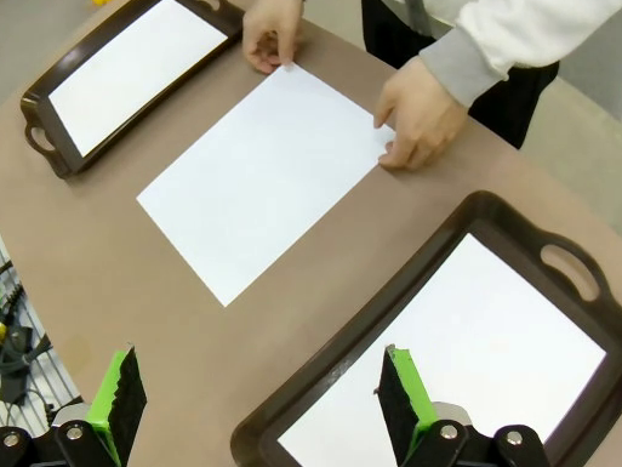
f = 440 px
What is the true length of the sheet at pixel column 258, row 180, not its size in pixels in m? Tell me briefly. close to 0.294 metres
